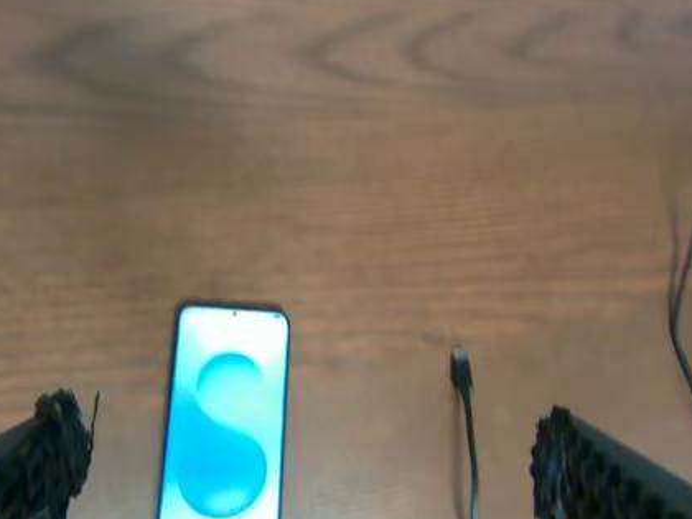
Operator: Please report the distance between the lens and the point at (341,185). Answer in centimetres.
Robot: 41 cm
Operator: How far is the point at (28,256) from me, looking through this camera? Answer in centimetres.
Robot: 33 cm
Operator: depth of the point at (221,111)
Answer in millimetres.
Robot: 394 mm
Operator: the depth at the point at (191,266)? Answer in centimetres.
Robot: 36 cm
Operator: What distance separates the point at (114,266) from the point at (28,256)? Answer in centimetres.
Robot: 5 cm
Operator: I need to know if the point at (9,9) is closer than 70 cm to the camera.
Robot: Yep
